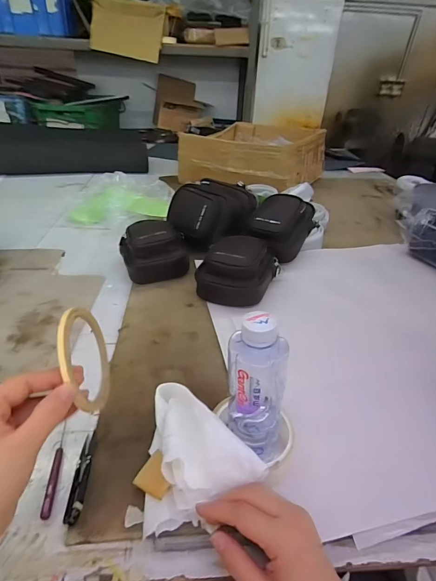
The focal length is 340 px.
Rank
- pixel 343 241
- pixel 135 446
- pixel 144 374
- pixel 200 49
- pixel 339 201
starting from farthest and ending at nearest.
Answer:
pixel 200 49 → pixel 339 201 → pixel 343 241 → pixel 144 374 → pixel 135 446

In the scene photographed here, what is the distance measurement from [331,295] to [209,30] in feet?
5.472

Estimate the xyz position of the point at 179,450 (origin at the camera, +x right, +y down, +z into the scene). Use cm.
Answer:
(-4.0, 16.5, 35.1)

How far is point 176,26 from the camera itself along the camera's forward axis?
172.5 cm

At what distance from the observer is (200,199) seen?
0.719 metres

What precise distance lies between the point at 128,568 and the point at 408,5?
273.0cm

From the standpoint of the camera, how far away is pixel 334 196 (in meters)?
1.143

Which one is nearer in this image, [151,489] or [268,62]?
[151,489]

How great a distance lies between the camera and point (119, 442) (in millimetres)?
386

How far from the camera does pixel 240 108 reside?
222.2 centimetres

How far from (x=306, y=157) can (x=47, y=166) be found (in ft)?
2.900

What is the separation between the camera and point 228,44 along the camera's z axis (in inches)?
67.69

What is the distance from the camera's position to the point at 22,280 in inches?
26.41

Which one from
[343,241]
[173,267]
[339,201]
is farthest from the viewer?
[339,201]

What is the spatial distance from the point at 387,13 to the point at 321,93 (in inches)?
25.03

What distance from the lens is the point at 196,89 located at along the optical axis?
88.05 inches

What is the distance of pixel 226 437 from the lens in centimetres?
34.6

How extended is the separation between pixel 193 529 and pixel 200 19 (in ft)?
6.756

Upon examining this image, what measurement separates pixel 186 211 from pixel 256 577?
62.5cm

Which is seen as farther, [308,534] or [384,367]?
[384,367]

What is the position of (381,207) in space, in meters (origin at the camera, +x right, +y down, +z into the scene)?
(0.501, -0.255, 1.044)

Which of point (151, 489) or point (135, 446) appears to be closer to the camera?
point (151, 489)

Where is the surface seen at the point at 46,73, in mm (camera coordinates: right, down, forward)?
(-990, -1252, 1962)
